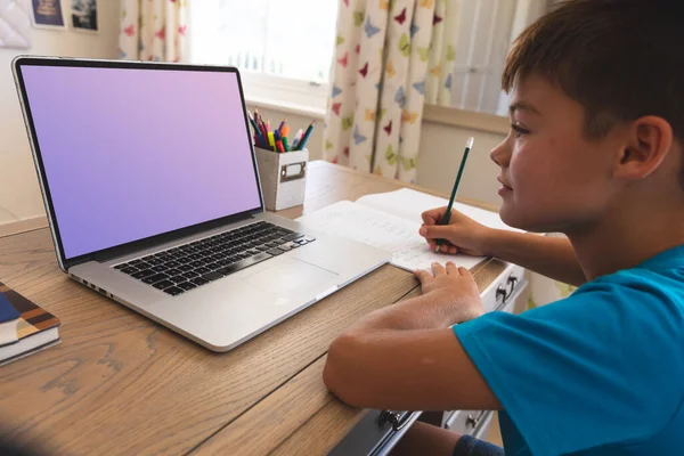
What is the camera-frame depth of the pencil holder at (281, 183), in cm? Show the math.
Opposite edges: (275, 151), (275, 211)
True size across the line of sight ≈ 11.8 cm
Apparent size = 211 - 151 = 60 px
Focal length ≈ 530 px
Depth = focal length × true size / apparent size = 530 × 11.8 / 60 = 104.2 cm
